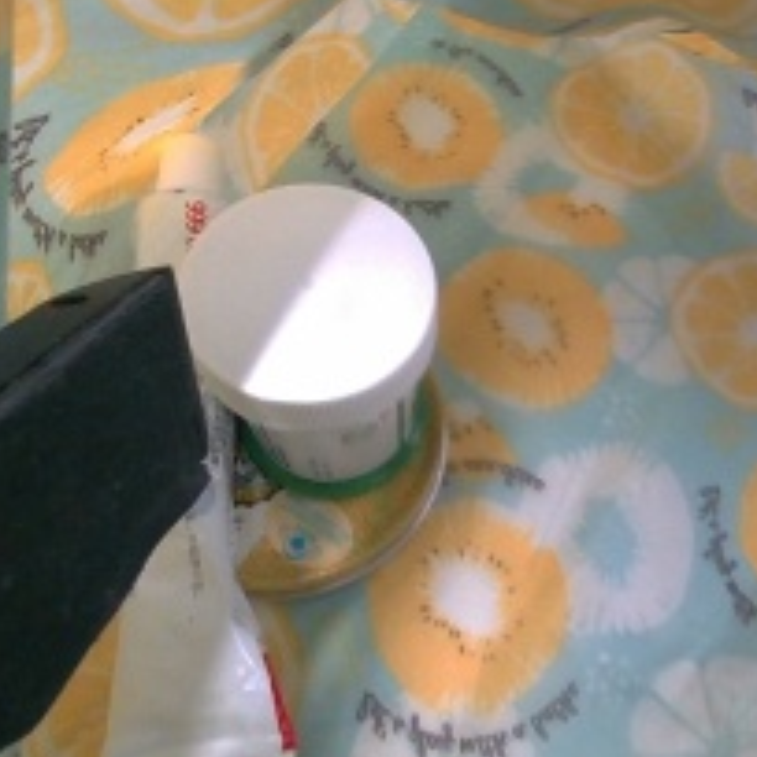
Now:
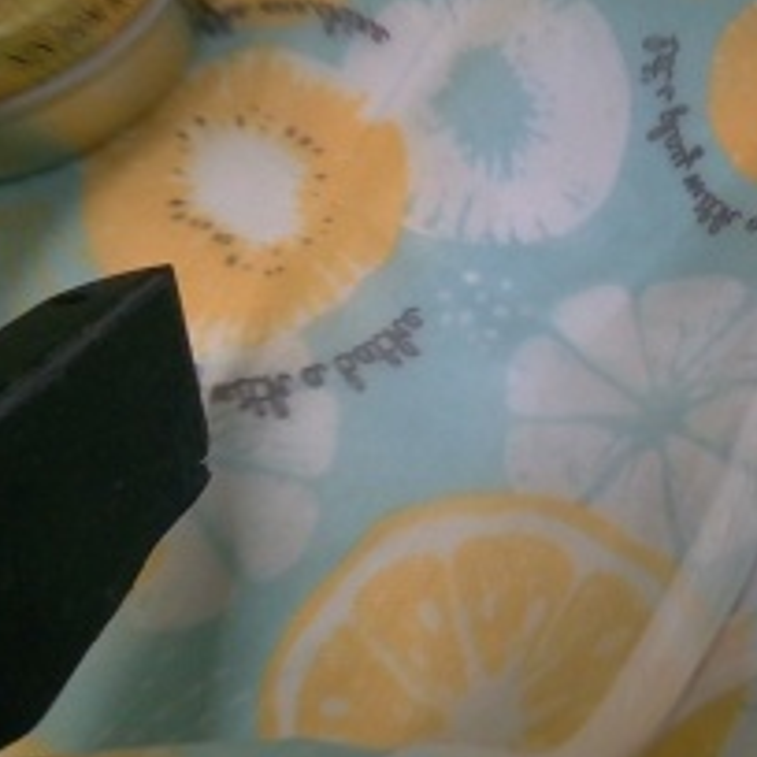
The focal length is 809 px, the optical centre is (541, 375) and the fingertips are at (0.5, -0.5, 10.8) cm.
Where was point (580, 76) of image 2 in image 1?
[663, 517]
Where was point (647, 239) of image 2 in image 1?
[706, 627]
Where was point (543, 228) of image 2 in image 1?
[645, 622]
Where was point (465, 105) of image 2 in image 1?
[598, 542]
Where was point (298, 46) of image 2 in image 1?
[490, 495]
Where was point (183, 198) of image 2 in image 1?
[428, 605]
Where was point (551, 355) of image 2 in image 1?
[654, 711]
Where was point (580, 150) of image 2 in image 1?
[665, 568]
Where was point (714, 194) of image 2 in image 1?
[744, 595]
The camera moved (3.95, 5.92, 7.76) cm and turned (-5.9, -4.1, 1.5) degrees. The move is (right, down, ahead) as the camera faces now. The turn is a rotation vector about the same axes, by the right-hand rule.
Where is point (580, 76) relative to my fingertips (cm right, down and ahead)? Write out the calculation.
In image 1: (663, 517)
Lens distortion: small
Corrected for the turn = (663, 517) rotated by (5.9, 4.1, -1.5) degrees = (724, 430)
Parallax in y = 430 - 76 = 354 px
Pixels from centre = 430 - 375 = 55 px
Depth = (focal length * move down - pixels from centre * move ahead) / parallax = (809 * 5.92 - 55 * 7.76) / 354 = (4789.28 - 426.8) / 354 = 4362.48 / 354 = 12.3 cm
Right of the camera = (x - centre x) * depth / focal length = (580 - 541) * 12.3 / 809 = 0.6 cm
Down from the camera = (y - centre y) * depth / focal length = (76 - 375) * 12.3 / 809 = -4.5 cm
Offset = (right, down, depth) - fingertips = (0.6, -4.5, 12.3) - (0.5, -0.5, 10.8) = (0.1, -4.0, 1.5) cm
Between the fingers? no
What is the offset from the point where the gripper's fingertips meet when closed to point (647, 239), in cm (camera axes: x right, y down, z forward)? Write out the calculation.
In image 1: (706, 627)
Lens distortion: small
Corrected for the turn = (706, 627) rotated by (5.9, 4.1, -1.5) degrees = (768, 537)
Parallax in y = 537 - 239 = 298 px
Pixels from centre = 537 - 375 = 162 px
Depth = (focal length * move down - pixels from centre * move ahead) / parallax = (809 * 5.92 - 162 * 7.76) / 298 = (4789.28 - 1257.12) / 298 = 3532.16 / 298 = 11.9 cm
Right of the camera = (x - centre x) * depth / focal length = (647 - 541) * 11.9 / 809 = 1.6 cm
Down from the camera = (y - centre y) * depth / focal length = (239 - 375) * 11.9 / 809 = -2.0 cm
Offset = (right, down, depth) - fingertips = (1.6, -2.0, 11.9) - (0.5, -0.5, 10.8) = (1.1, -1.5, 1.1) cm
Between the fingers? maybe
